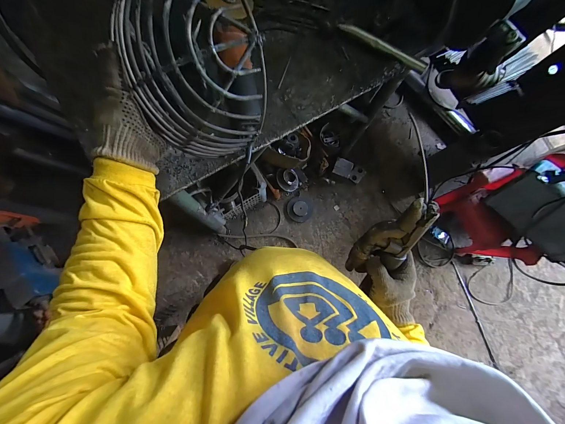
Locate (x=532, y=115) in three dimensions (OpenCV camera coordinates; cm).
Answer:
(102.5, -39.7, 99.1)

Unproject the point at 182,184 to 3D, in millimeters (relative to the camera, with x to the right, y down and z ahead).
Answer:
(-190, -53, 460)

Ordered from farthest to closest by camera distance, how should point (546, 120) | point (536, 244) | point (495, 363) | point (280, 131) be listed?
point (495, 363)
point (536, 244)
point (546, 120)
point (280, 131)

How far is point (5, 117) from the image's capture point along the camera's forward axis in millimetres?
945

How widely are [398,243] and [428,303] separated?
4.000 feet

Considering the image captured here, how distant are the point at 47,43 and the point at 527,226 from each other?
170.3 cm

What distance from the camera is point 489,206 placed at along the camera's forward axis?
119.0 centimetres

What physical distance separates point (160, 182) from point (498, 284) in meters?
1.758

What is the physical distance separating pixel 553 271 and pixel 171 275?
208.4 cm

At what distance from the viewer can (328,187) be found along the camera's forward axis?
139.2 centimetres

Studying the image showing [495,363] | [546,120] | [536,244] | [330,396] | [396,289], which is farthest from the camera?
[495,363]

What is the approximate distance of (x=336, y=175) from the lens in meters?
1.368

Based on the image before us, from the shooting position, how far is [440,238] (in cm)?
138.3

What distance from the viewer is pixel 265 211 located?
4.458ft

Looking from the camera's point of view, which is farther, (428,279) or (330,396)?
(428,279)

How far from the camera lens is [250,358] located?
0.567 ft

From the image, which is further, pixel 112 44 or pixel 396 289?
pixel 396 289

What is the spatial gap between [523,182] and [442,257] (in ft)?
1.735

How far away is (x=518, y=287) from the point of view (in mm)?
1354

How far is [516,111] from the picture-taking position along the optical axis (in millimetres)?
1044

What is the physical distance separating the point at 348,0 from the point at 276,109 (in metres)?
0.329

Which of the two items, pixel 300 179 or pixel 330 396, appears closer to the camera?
pixel 330 396

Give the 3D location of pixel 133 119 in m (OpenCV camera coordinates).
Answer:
(-0.183, -0.114, 0.297)
